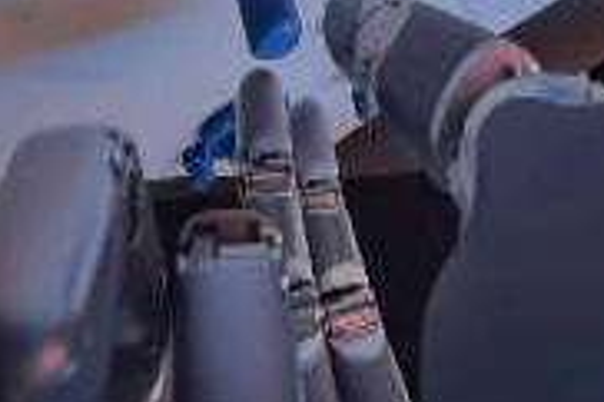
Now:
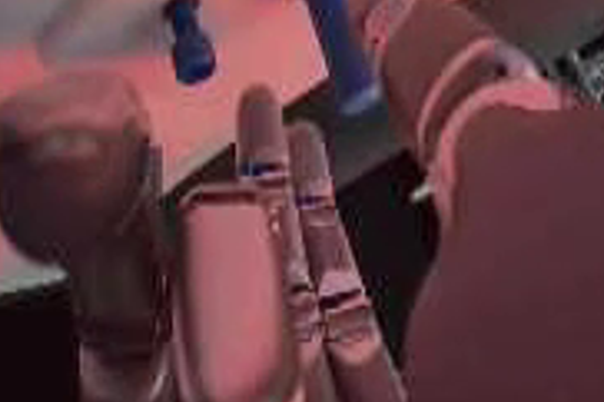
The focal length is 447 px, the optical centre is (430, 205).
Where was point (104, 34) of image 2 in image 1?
out of view
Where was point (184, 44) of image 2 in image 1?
out of view
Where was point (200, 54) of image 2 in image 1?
out of view
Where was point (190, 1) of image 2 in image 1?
out of view
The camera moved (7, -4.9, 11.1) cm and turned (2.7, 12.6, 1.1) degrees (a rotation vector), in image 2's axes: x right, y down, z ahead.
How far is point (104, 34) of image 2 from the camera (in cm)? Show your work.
In image 1: out of view, so can't triangulate
Depth ≈ 11.1 cm
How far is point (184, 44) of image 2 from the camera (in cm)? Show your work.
In image 1: out of view, so can't triangulate
Depth ≈ 11.5 cm
